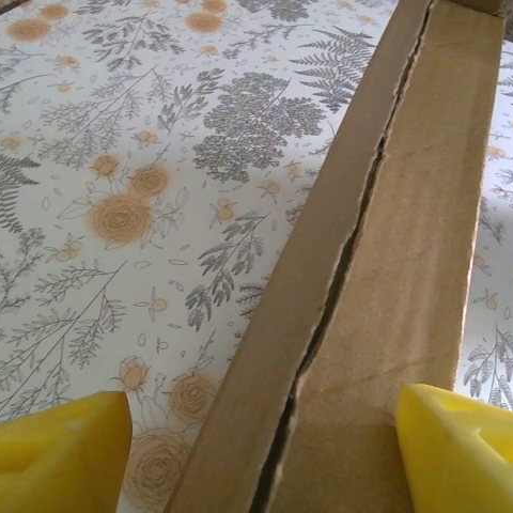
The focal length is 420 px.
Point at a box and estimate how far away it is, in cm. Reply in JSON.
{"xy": [357, 320], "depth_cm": 10.6}
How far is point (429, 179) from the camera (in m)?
0.135
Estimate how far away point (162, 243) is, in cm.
30.2
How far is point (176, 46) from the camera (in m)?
0.435
